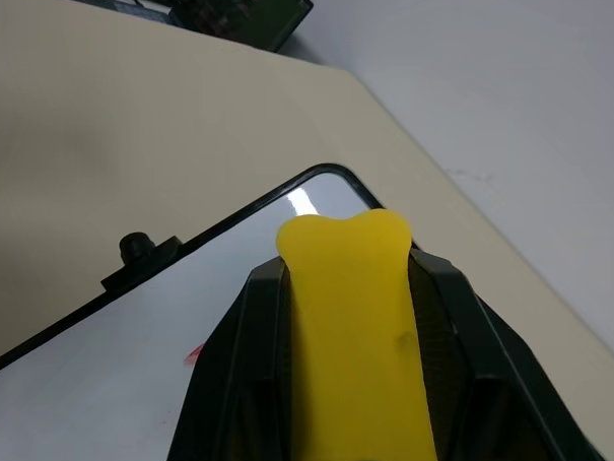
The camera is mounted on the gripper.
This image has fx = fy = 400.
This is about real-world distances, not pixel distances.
The estimated distance from the spot at column 387, row 458 to the spot at column 118, row 300 is 112 millimetres.
The estimated distance from the spot at column 379, row 84 to the spot at column 524, row 250 is 332 millimetres.
The estimated distance from the spot at column 288, row 241 to the spot at column 471, row 323 is 45 millimetres.
The additional distance from the camera to the spot at column 379, row 84, beyond the spot at column 577, row 300, is 144 millimetres.
